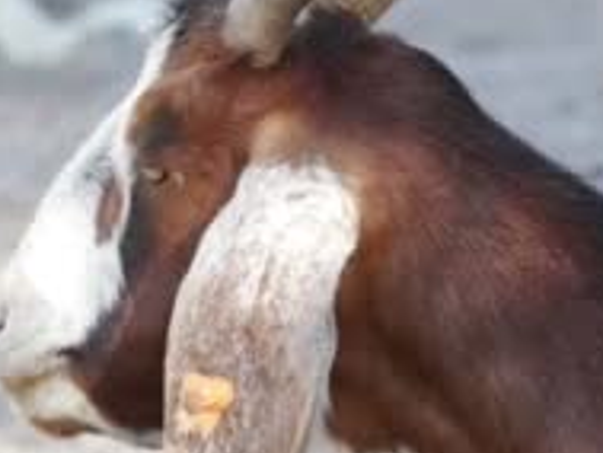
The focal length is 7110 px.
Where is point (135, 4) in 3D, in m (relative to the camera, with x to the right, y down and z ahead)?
(-0.43, -0.58, 18.58)

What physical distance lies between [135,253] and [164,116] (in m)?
0.15

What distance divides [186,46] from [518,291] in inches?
21.1

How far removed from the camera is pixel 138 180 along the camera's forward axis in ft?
24.8

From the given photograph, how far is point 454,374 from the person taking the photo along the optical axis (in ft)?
24.2

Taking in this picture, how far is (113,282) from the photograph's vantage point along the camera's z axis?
7.63 metres

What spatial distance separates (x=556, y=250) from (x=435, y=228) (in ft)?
0.42

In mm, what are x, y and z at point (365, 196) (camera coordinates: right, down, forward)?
(66, -31, 7324)

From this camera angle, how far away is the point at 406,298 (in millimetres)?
7360

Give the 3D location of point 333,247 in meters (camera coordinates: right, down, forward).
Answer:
(0.03, 0.02, 7.23)

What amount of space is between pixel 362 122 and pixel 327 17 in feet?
0.80

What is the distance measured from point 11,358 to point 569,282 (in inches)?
30.1

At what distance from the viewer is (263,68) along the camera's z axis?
24.6 feet

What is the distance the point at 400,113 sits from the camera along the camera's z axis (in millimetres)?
7406

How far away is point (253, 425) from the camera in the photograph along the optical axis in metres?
7.17

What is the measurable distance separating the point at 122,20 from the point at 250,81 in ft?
35.8

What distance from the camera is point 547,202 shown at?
292 inches

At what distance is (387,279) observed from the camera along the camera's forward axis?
290 inches
